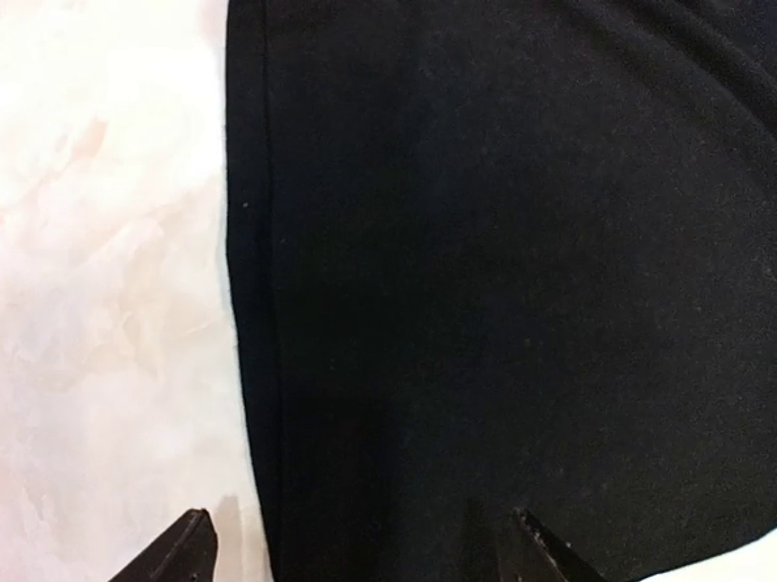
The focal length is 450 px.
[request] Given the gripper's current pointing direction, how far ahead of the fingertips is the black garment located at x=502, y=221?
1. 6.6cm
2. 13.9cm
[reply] 1
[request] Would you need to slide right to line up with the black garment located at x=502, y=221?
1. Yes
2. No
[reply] 1
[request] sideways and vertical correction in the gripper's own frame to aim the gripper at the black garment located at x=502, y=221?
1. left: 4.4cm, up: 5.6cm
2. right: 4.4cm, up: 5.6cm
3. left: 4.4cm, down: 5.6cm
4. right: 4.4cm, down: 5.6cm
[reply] 2
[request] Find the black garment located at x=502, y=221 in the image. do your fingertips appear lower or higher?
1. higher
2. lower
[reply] 2
